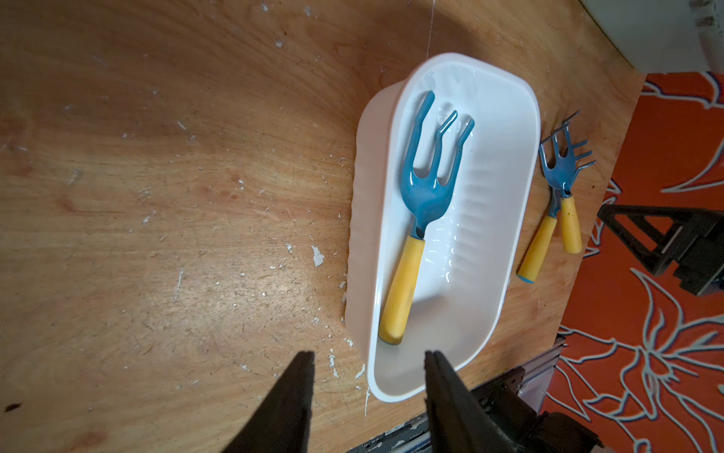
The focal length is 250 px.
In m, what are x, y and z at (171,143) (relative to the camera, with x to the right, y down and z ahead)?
(-0.111, -0.040, 0.144)

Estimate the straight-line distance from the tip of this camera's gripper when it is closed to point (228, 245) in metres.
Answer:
0.127

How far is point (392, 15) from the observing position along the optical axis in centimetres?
19.3

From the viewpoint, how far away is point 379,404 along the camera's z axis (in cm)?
30.6

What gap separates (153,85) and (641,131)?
0.841 meters

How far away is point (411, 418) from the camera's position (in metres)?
0.351

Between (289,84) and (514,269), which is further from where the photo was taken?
(514,269)

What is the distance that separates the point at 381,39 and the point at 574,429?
0.596 meters

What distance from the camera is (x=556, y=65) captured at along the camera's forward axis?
32.3cm

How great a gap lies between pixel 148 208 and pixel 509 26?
1.144 feet

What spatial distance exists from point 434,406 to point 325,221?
147 mm

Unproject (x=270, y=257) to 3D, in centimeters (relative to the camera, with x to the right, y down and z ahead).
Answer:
(-7.2, 2.7, 19.1)

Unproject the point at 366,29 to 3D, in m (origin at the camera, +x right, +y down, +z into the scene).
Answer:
(0.000, -0.130, 0.186)

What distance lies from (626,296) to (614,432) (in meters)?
0.290

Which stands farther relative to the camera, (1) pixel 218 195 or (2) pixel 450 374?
(1) pixel 218 195

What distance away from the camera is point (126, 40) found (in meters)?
0.125

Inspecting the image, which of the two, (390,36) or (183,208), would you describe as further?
(390,36)

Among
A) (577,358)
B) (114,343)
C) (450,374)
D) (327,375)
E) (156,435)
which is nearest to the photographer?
(450,374)

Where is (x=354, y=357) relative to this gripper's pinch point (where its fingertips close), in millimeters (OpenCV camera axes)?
(-12, 84, 168)

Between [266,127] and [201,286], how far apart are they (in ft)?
0.358

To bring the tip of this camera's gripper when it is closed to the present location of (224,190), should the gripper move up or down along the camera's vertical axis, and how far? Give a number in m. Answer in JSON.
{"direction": "up", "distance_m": 0.068}

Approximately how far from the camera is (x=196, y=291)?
17.0 cm

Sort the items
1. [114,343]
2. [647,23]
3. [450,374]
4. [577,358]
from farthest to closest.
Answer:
[577,358], [647,23], [114,343], [450,374]

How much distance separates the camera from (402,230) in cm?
24.9

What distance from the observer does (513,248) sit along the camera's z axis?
0.808ft

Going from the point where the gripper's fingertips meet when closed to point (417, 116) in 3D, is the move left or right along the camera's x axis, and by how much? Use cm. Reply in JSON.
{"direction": "right", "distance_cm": 4.4}

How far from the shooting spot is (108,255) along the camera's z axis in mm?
142
